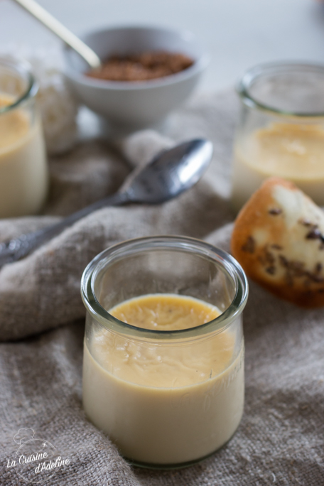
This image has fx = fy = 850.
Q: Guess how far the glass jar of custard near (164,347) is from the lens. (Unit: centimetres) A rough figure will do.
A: 34
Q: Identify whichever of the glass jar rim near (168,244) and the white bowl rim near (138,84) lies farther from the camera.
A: white bowl rim
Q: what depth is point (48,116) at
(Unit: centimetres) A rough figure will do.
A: 57
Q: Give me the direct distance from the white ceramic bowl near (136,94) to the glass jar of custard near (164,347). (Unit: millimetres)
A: 267
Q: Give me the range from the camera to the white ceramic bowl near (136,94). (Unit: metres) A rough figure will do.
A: 0.57
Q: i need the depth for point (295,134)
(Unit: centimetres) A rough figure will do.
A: 50
